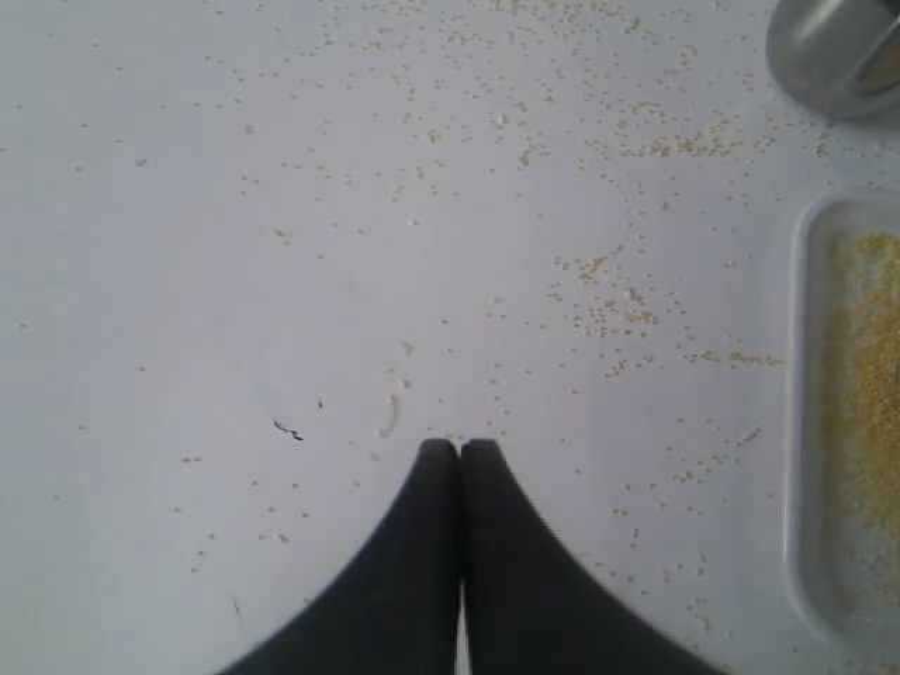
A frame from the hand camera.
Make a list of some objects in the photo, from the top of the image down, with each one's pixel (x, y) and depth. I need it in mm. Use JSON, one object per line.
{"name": "metal cup", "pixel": [840, 59], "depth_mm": 302}
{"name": "clear plastic tray", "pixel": [831, 581], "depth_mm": 277}

